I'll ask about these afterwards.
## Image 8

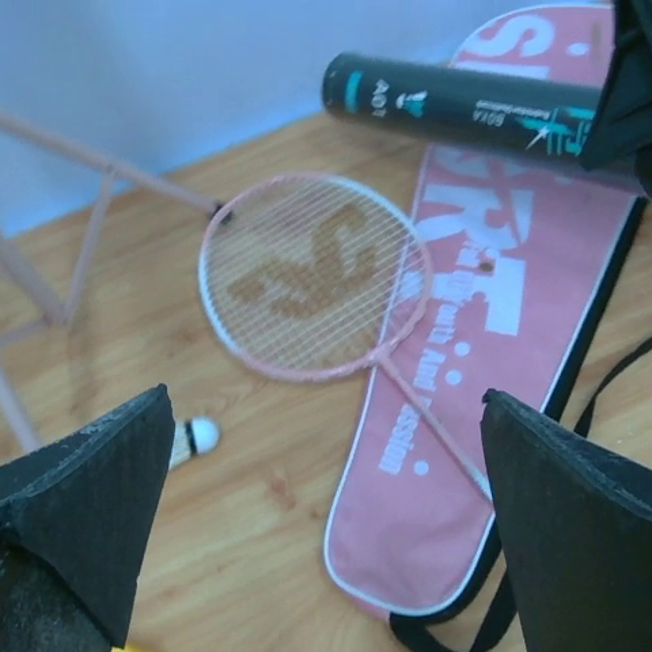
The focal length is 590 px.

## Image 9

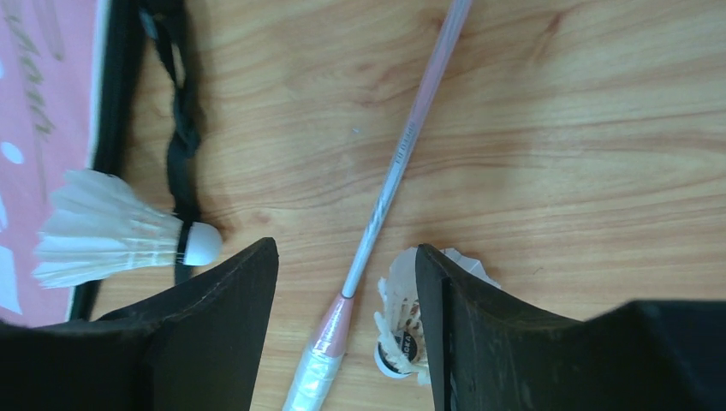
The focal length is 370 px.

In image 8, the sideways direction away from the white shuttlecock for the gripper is right.
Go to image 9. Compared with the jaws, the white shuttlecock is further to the left in the image.
